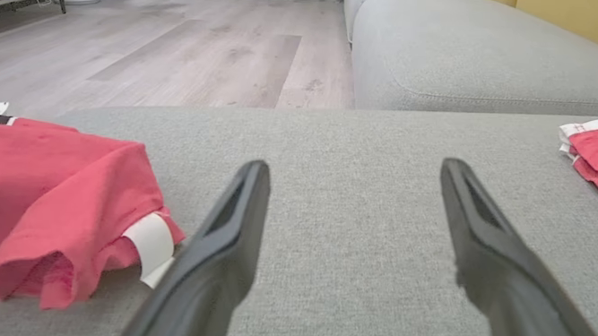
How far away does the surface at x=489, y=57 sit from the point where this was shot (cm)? roughly 75.2 cm
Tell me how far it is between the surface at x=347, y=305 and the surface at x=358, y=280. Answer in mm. roughly 18 mm
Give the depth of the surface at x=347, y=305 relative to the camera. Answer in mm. roughly 238 mm
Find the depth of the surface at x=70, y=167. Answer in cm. roughly 25.4 cm
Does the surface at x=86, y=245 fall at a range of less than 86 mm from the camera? no
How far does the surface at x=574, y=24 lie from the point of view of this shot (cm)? roughly 113.3 cm
